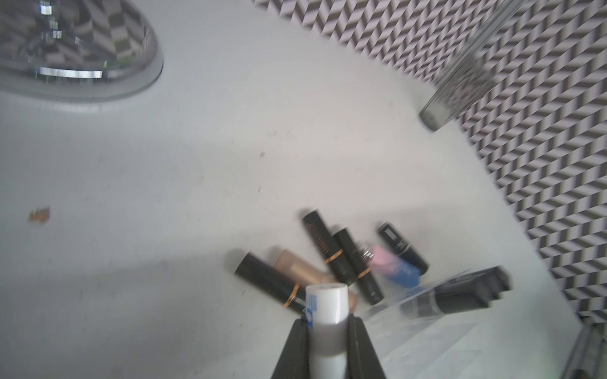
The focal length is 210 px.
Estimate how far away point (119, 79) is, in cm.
19.6
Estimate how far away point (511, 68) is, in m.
0.577
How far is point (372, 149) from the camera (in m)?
0.366
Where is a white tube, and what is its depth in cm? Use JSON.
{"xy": [327, 311], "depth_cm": 9.3}
